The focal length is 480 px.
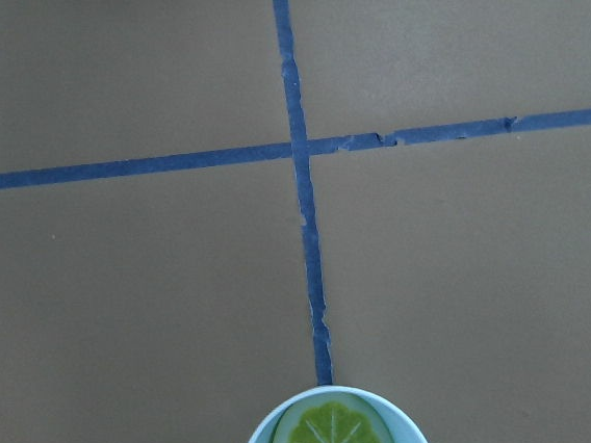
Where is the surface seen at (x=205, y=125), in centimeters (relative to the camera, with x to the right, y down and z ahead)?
(-5.5, -5.9, 29.8)

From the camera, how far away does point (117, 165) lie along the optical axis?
0.964ft

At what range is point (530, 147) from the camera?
290mm

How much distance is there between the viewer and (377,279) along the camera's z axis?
277 mm

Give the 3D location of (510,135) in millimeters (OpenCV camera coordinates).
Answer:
(130, -52, 292)

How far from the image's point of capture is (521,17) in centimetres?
30.7

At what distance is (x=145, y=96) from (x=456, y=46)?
0.20 m

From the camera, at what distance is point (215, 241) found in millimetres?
284

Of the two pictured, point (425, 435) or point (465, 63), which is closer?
point (425, 435)

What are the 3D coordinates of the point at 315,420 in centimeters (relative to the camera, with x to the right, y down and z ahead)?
(1.1, 10.6, 25.3)

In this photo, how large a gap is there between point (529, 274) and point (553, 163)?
0.226ft

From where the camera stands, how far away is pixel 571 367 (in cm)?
26.5

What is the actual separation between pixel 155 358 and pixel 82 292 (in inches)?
2.27

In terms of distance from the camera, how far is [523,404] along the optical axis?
26.2 cm

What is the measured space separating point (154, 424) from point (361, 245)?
15.3 cm

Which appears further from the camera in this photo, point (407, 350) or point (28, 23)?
point (28, 23)

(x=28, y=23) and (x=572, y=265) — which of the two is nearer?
(x=572, y=265)

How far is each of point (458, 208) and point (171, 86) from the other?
191 millimetres

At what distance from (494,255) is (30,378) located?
0.27 m

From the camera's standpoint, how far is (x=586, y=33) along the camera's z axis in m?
0.30

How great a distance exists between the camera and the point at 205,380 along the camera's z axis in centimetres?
26.8
